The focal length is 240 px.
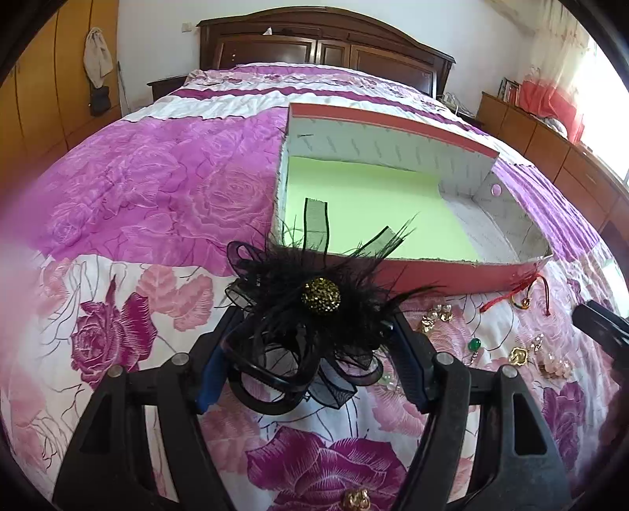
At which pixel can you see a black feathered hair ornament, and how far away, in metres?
(311,315), 0.096 metres

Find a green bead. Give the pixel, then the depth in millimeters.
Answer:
(474, 345), 143 millimeters

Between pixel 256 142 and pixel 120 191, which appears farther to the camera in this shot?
pixel 256 142

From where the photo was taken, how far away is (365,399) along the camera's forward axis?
11.4 cm

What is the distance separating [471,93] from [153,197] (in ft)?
8.44

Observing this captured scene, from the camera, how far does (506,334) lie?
14.6 centimetres

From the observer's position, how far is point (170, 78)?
1.16 m

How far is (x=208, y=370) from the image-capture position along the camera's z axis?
0.07 m

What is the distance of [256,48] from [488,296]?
194.4 cm

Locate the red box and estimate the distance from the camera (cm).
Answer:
(452, 271), 14.1 cm

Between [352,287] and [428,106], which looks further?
[428,106]

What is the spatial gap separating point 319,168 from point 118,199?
0.23 metres

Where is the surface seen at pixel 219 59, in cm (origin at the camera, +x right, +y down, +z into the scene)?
(-66.9, -141.1, 126.8)

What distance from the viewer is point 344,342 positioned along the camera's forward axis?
93 mm

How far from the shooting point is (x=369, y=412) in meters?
0.11

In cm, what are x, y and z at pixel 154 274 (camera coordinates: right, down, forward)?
(-11.4, 1.7, 15.0)

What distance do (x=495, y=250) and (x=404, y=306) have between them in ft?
0.53

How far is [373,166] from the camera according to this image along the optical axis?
262 millimetres

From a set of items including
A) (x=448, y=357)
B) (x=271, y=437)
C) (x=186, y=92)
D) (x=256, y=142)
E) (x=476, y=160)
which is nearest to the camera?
(x=448, y=357)

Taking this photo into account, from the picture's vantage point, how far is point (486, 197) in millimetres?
267

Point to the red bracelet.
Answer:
(519, 295)
